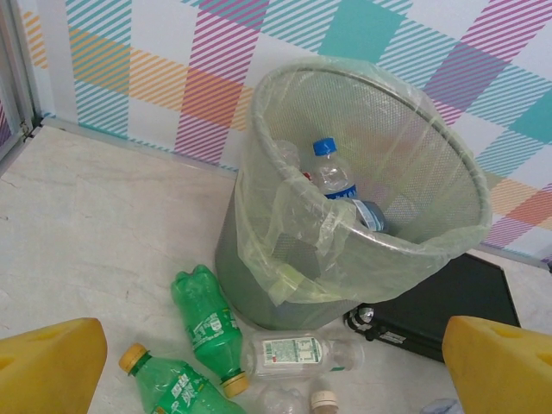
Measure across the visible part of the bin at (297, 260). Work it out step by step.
Actual span ≈ 24.5 cm
Opposite edges: (264, 77), (391, 298)
Apparent span = √((391 − 264)² + (298 − 77)²) = 255 px
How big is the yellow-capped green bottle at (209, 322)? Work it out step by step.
Actual span ≈ 15.3 cm
Opposite edges: (190, 273), (238, 394)
Apparent span = √((238 − 190)² + (394 − 273)²) = 130 px
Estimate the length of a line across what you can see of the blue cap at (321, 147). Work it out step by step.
Actual span ≈ 3.0 cm
Opposite edges: (314, 150), (335, 143)
Apparent span = √((335 − 314)² + (150 − 143)²) = 22 px
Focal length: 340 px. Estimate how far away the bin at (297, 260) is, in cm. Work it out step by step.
Depth = focal length × actual span ÷ apparent span = 340 × 24.5 ÷ 255 = 32.7 cm
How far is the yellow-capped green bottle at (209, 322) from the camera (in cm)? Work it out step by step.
Depth = focal length × actual span ÷ apparent span = 340 × 15.3 ÷ 130 = 40.0 cm
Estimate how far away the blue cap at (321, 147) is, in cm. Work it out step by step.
Depth = focal length × actual span ÷ apparent span = 340 × 3.0 ÷ 22 = 46.4 cm
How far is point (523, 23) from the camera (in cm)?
44.4
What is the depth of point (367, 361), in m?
0.50
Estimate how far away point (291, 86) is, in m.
0.39
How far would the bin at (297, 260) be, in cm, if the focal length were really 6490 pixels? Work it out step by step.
Depth = focal length × actual span ÷ apparent span = 6490 × 24.5 ÷ 255 = 623.5 cm
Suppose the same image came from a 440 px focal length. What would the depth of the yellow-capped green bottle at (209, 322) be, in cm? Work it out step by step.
Depth = focal length × actual span ÷ apparent span = 440 × 15.3 ÷ 130 = 51.8 cm
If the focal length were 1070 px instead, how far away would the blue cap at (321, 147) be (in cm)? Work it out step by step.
Depth = focal length × actual span ÷ apparent span = 1070 × 3.0 ÷ 22 = 145.9 cm
